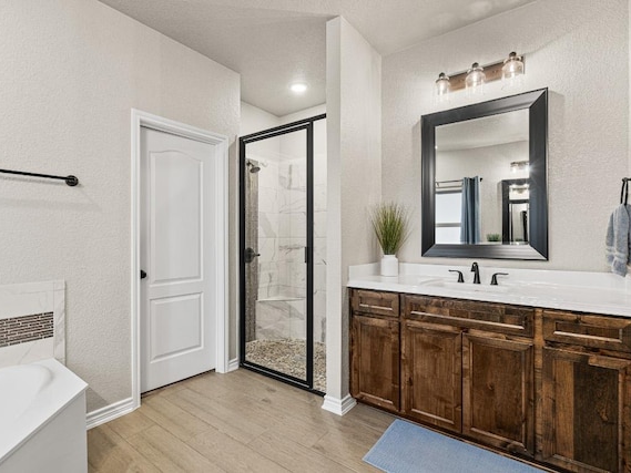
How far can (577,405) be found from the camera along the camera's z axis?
1636 mm

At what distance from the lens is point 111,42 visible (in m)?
2.25

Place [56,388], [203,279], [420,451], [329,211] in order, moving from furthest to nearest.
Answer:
[203,279] → [329,211] → [420,451] → [56,388]

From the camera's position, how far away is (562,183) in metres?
2.19

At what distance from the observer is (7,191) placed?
1.81 metres

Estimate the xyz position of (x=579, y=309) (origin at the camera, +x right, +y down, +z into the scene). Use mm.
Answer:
(1250, 347, 1634)

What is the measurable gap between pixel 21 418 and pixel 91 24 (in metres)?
2.28

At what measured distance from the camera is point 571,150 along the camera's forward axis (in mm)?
2167

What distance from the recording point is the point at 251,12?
7.65 feet

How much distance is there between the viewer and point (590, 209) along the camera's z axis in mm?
2108

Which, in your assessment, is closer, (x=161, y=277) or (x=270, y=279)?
(x=161, y=277)

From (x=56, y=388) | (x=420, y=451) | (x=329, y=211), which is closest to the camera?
(x=56, y=388)

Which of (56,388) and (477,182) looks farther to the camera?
(477,182)

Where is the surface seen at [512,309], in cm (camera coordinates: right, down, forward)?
(105, 39, 182)

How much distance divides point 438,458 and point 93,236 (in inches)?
97.3

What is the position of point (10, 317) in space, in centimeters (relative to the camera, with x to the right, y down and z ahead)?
(-169, 45, 182)

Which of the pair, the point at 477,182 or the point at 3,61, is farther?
the point at 477,182

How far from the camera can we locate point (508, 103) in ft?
7.74

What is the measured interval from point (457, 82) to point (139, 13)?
2.35 m

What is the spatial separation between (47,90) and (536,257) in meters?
3.23

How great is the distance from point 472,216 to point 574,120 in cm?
83

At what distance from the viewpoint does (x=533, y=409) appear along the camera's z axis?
174 cm

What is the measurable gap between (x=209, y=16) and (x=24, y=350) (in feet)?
7.99
